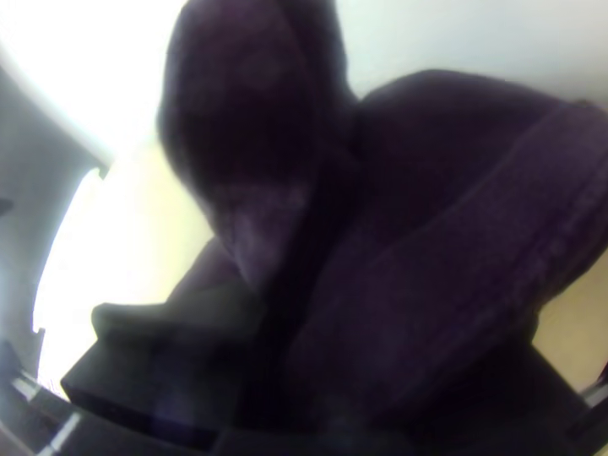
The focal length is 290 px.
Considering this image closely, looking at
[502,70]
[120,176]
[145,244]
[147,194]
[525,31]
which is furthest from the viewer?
[120,176]

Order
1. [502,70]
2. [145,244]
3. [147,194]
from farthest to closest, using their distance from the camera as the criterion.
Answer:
[147,194]
[145,244]
[502,70]

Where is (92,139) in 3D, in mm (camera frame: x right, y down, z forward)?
(-1011, -379, 1058)

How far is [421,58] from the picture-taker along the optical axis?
0.31m

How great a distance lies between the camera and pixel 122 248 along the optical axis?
17.08 inches

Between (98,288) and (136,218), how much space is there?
0.16 meters

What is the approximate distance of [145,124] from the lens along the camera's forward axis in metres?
0.72

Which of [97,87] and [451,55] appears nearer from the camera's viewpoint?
[451,55]

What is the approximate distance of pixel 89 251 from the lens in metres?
0.52

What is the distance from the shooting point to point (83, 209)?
0.66 m

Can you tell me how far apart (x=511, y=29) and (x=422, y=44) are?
123 mm

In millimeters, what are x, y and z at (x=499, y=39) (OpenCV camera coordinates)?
(238, -221, 235)

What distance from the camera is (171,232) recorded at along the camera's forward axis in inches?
14.90

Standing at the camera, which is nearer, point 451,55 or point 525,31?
point 525,31

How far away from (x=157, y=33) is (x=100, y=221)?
1.383 ft

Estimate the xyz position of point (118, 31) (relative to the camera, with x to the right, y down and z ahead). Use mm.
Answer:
(-391, -384, 399)

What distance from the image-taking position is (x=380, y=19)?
281 millimetres

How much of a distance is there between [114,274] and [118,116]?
0.59 meters

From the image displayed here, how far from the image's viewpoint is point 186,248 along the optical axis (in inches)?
13.64

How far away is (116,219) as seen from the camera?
0.50 metres

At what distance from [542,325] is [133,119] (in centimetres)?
97.3

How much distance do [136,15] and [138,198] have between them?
1.142 ft

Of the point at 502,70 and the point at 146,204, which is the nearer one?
the point at 502,70
